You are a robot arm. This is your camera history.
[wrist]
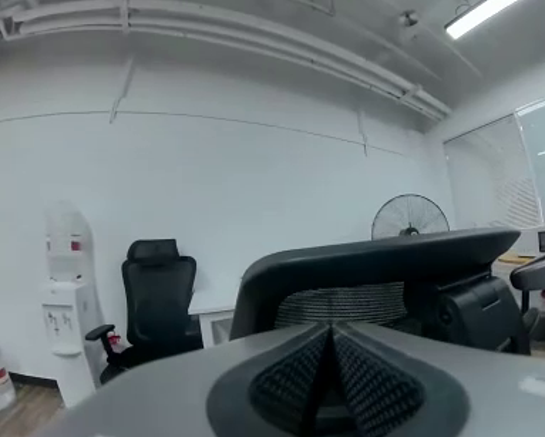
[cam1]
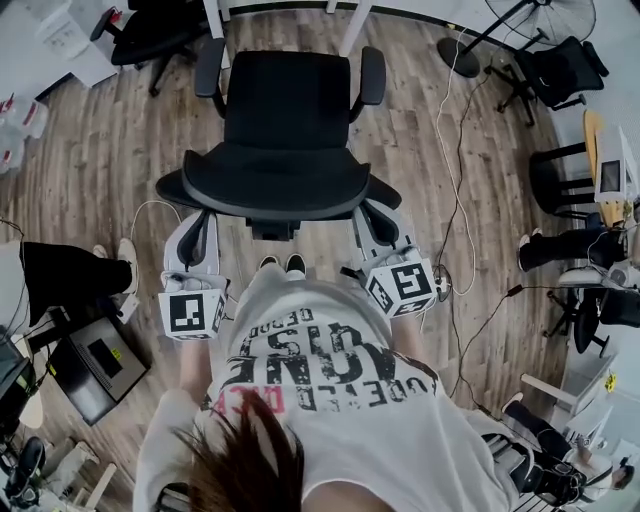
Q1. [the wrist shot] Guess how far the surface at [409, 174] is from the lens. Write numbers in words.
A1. eight feet

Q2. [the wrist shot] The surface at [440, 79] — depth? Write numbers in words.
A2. seven feet

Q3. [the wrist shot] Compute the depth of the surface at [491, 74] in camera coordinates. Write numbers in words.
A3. five feet

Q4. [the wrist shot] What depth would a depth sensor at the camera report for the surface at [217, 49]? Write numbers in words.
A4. six feet

